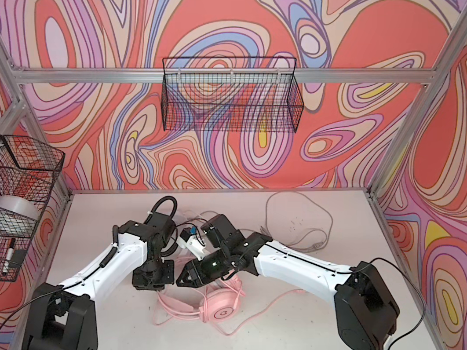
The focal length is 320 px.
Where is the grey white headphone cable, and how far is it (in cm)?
(331, 225), 114.1 cm
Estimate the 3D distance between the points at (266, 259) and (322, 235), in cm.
52.0
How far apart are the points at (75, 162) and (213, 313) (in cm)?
76.6
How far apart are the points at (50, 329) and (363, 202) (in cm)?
113.9
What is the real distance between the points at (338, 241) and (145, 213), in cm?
68.8
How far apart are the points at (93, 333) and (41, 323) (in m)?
0.07
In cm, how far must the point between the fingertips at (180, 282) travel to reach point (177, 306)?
6.7
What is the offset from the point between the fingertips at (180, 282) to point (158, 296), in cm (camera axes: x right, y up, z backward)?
-5.6, -3.1, 2.0
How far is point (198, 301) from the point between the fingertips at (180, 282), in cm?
7.3
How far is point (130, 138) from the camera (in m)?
1.11
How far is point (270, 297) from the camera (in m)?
0.96
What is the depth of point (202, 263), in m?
0.77
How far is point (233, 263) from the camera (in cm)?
66.4
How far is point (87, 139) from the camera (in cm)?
110.4
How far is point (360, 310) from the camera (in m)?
0.49
